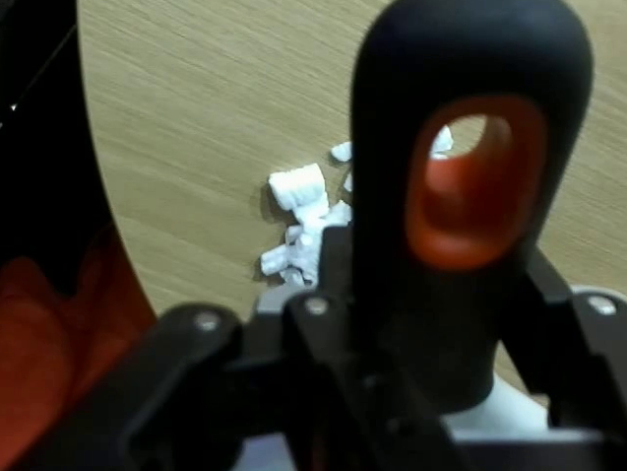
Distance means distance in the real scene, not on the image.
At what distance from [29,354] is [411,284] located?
432 millimetres

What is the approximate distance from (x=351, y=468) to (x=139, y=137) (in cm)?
35.4

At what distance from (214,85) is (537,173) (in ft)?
1.060

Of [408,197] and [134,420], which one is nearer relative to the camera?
[134,420]

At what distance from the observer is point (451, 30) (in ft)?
0.323

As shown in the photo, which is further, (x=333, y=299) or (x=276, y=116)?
(x=276, y=116)

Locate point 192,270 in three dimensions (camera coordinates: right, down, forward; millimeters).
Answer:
(-77, 22, 457)

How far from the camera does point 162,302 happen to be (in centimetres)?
46.0

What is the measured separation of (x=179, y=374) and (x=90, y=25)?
326 mm

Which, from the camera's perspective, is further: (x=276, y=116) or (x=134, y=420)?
(x=276, y=116)

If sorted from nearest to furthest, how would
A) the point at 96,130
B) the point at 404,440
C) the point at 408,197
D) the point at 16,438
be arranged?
the point at 404,440, the point at 408,197, the point at 96,130, the point at 16,438

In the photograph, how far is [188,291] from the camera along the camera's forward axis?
462mm

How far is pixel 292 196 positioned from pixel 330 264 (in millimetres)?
302

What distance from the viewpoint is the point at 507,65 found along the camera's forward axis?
10.0 centimetres

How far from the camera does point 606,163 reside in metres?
0.515

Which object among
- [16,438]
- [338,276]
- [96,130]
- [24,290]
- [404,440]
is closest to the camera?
[404,440]

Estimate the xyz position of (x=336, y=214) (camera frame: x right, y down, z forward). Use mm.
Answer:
(14, -14, 461)

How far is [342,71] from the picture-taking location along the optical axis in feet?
1.425

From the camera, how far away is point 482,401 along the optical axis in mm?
158

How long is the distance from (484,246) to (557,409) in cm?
3.4

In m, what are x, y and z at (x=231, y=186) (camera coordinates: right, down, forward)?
(-0.051, -0.030, 0.443)

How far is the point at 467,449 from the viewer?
0.096 metres

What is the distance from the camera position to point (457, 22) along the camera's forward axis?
0.322 ft
